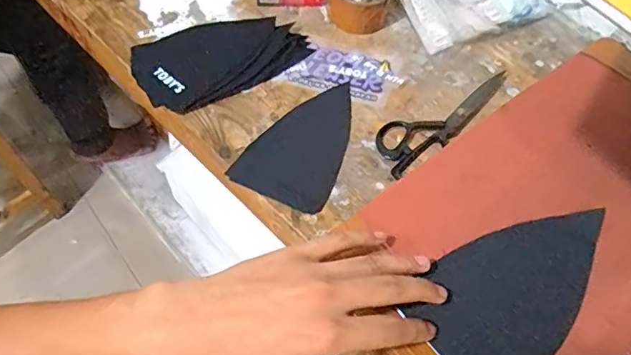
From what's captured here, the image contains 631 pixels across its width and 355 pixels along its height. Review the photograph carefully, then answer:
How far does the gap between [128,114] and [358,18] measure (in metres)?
0.803

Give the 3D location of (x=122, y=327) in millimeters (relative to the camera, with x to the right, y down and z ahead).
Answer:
(-114, 89, 309)

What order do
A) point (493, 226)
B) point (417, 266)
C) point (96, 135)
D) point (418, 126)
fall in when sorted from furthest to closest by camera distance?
point (96, 135) → point (418, 126) → point (493, 226) → point (417, 266)

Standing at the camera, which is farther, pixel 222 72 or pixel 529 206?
pixel 222 72

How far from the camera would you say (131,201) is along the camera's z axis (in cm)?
136.1

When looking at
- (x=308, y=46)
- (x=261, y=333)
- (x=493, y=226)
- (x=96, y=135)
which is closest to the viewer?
(x=261, y=333)

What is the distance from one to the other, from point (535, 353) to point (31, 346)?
327 millimetres

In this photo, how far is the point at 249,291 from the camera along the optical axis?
31.4 centimetres

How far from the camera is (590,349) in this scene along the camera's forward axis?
0.351m

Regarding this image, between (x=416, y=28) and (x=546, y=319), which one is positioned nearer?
(x=546, y=319)

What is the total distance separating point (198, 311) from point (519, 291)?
0.228 meters

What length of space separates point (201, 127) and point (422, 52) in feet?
1.024

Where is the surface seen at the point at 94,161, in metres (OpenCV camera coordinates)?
(-0.584, -0.043, 1.394)

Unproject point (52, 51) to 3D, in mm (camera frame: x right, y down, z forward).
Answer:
(-571, -273, 1152)

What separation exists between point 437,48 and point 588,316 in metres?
0.428

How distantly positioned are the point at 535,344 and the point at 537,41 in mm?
499

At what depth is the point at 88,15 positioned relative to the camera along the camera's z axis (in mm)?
716

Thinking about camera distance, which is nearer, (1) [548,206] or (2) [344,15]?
(1) [548,206]

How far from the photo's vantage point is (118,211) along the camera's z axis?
1350 millimetres

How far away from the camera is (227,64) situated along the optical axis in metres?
0.680

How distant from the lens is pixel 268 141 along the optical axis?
612mm

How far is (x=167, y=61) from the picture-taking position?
0.675m

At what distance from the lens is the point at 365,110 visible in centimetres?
64.0
